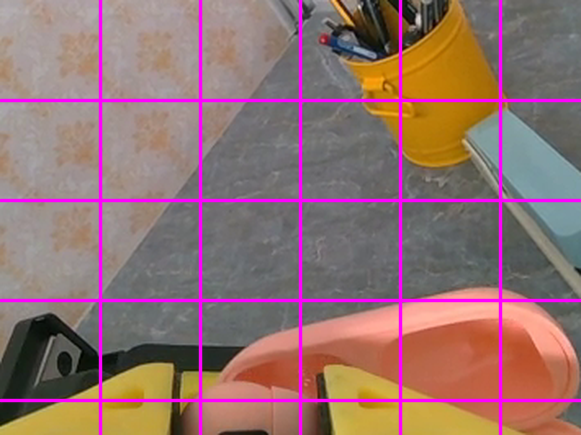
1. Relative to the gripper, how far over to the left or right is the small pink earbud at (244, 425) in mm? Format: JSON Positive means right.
{"right_mm": -2}
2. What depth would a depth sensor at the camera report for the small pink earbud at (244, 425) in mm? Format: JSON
{"result_mm": 82}
